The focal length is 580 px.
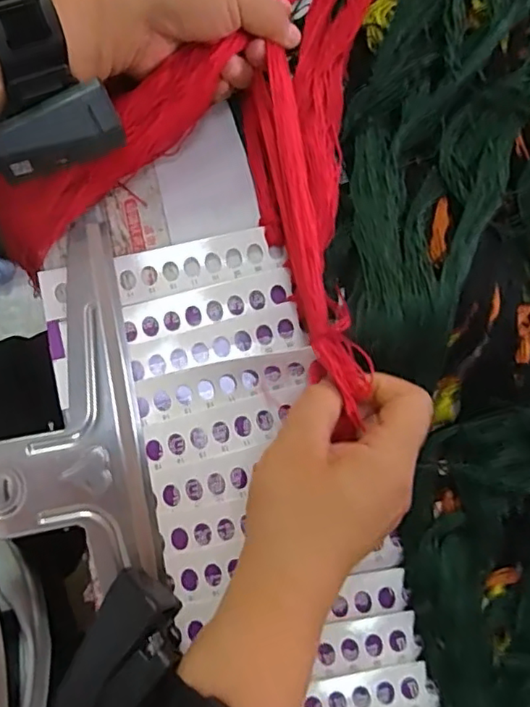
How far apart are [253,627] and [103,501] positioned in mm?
116

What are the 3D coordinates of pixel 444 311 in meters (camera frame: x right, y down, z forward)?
(0.088, -0.023, 0.321)

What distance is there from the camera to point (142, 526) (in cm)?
33.2

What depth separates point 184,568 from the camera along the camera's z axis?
0.333 metres

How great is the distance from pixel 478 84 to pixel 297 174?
0.134 metres

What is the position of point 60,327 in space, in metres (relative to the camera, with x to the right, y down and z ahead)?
(-0.127, -0.016, 0.337)

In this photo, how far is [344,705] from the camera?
1.112 ft

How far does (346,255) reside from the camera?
0.356 metres

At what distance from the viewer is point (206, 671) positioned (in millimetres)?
260

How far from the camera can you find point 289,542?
0.274m

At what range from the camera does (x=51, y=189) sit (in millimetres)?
321

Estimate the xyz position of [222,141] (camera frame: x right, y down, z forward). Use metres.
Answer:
(-0.032, -0.139, 0.372)

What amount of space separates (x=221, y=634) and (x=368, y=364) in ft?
0.484

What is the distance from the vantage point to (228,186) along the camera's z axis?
0.367 meters

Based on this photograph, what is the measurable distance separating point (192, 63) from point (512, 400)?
259 mm

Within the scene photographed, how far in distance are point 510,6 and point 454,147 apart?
10.6 centimetres

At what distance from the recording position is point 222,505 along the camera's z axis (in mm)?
341

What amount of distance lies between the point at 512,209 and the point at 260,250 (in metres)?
0.146
